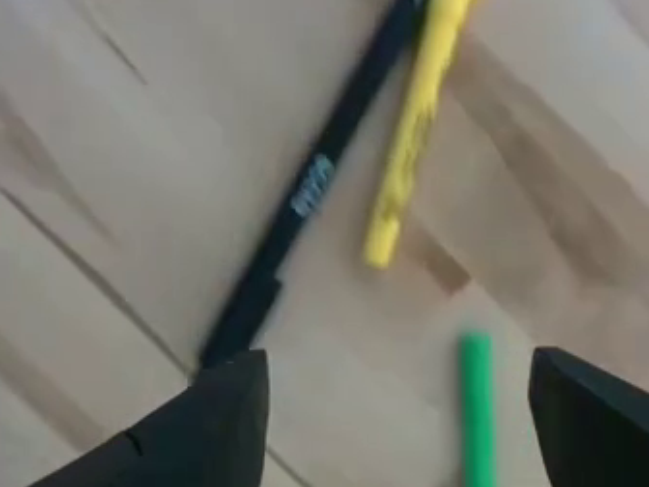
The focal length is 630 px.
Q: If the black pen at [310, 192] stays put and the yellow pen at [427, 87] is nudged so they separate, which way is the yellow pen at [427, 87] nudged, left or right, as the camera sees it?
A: right
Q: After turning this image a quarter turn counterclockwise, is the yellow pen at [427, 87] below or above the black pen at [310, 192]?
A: above
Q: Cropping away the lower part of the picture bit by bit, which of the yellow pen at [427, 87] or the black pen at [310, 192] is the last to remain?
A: the yellow pen
